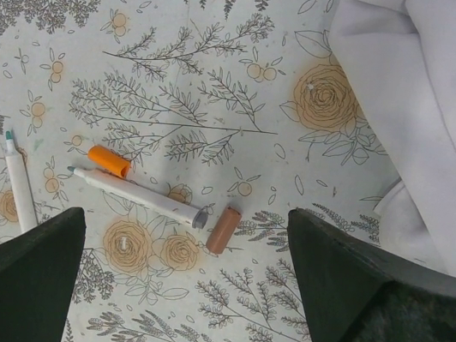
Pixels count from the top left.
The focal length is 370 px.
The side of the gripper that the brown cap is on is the right.
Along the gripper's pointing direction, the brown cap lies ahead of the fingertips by 4.4 cm.
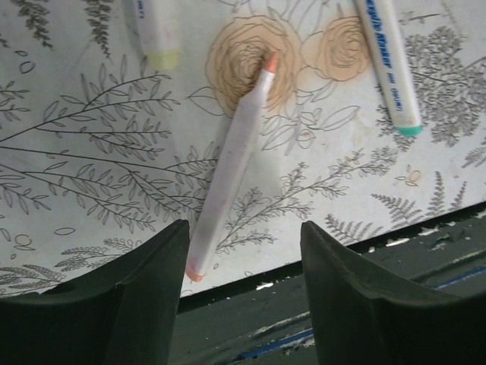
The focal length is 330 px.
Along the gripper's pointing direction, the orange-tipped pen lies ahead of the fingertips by 1.9 cm.
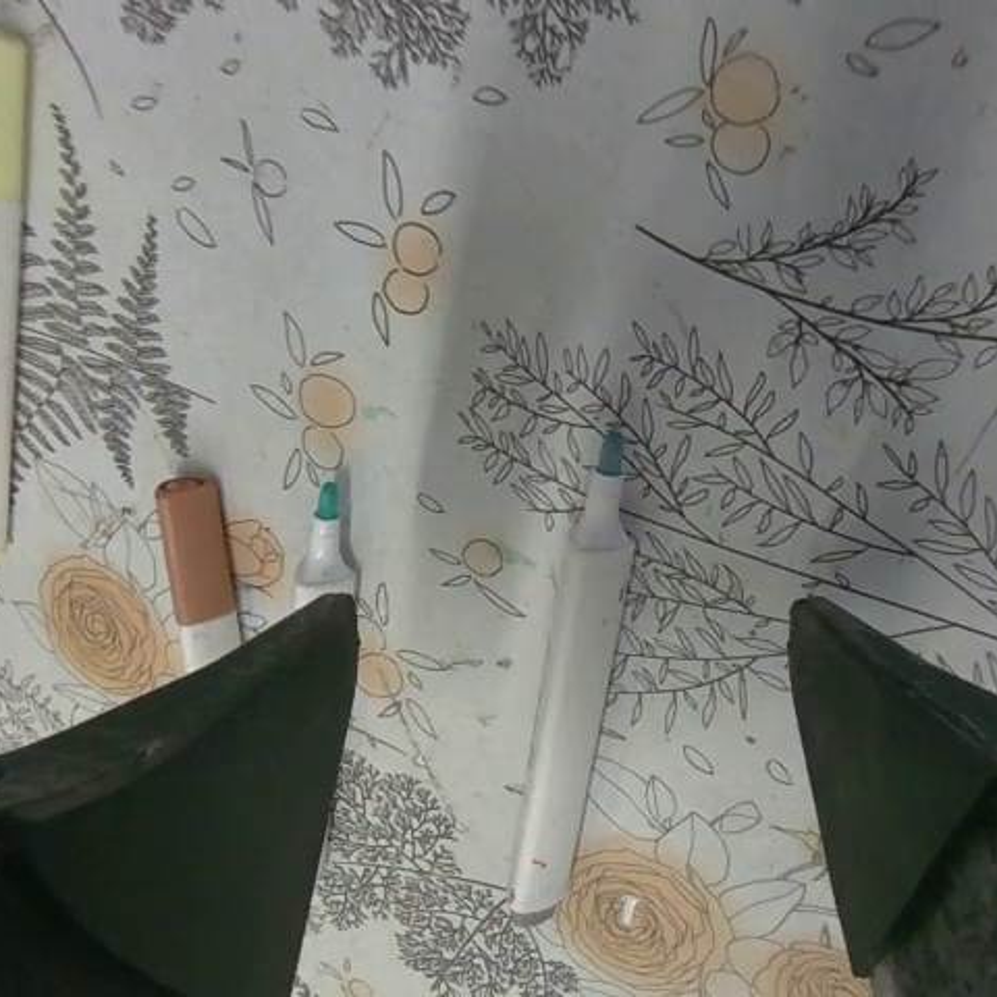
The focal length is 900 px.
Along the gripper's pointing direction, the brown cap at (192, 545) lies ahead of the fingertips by 3.3 cm.
